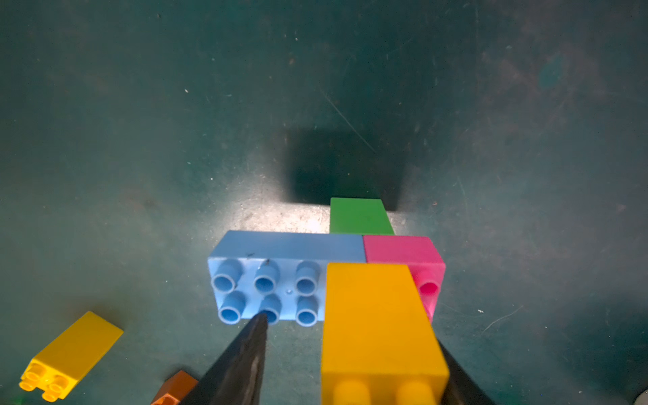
I need to move sideways to line up with the pink cube at (412,250), and the move is 3.3 cm to the right.
To be in line with the yellow brick at (383,363), the fingertips should slide 1.3 cm to the right.
To point right at the pink cube at (412,250), the image-frame shift for the gripper is up.
